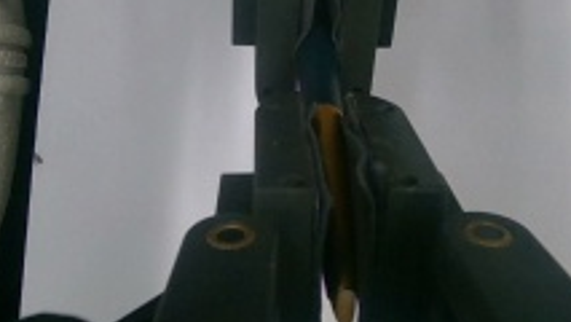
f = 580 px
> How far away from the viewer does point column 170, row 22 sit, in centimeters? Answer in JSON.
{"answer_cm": 19.7}
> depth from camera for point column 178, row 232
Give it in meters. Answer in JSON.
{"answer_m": 0.198}
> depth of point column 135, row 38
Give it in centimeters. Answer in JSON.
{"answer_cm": 19.6}
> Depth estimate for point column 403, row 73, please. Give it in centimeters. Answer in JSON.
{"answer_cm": 20.0}
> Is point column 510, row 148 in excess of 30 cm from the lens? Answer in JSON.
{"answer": false}
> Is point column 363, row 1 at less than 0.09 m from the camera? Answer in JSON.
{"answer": false}
